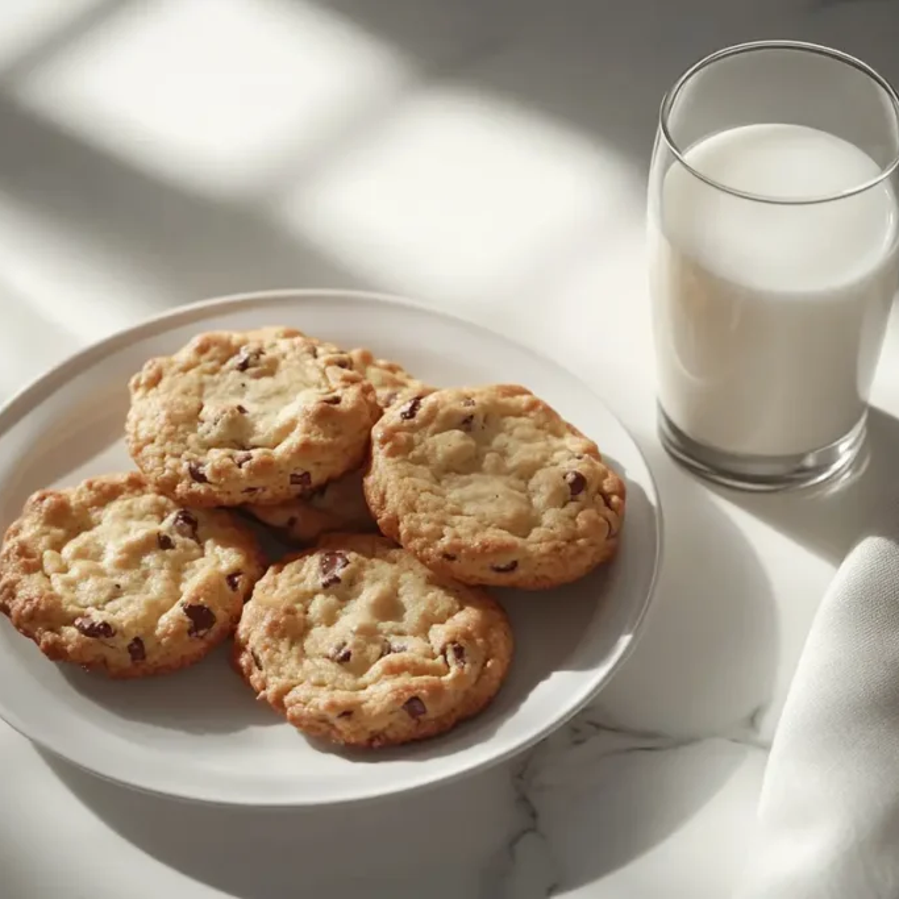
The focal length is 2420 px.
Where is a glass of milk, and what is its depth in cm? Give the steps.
Location: (774, 259)
Endpoints: (753, 490), (790, 41)
Size in pixels = √((790 − 753)² + (490 − 41)²) = 451 px
Actual size ≈ 13.5 cm
Distance from the camera = focal length × actual size / size in pixels = 2420 × 13.5 / 451 = 72.4 cm
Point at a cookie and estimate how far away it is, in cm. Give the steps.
Location: (370, 644)
Endpoints: (240, 625), (510, 664)
Size in pixels = √((510 − 240)² + (664 − 625)²) = 273 px
Actual size ≈ 7.8 cm
Distance from the camera = focal length × actual size / size in pixels = 2420 × 7.8 / 273 = 69.1 cm
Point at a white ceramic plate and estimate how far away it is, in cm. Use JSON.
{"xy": [208, 694], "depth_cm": 70.6}
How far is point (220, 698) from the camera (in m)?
0.70
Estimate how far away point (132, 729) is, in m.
0.69
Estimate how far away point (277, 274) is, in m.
0.85
